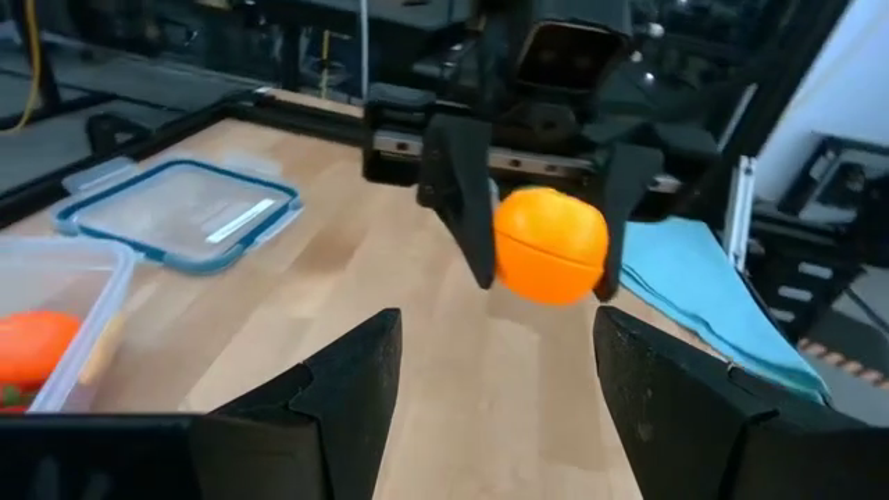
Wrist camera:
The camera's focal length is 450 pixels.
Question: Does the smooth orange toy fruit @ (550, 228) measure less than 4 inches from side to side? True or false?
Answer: true

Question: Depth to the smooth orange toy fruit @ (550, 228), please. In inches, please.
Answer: 7.3

